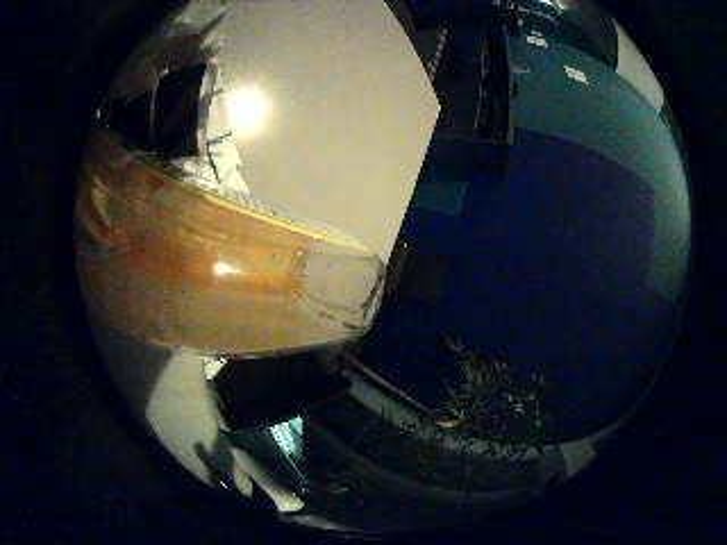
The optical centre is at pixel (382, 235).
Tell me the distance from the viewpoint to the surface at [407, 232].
162 cm.
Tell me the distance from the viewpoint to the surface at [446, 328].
135 cm.
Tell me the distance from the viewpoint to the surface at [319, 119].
24 cm.
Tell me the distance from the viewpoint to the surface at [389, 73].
33 cm.
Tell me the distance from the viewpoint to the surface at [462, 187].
139 cm.
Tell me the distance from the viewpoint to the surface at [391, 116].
38 cm.
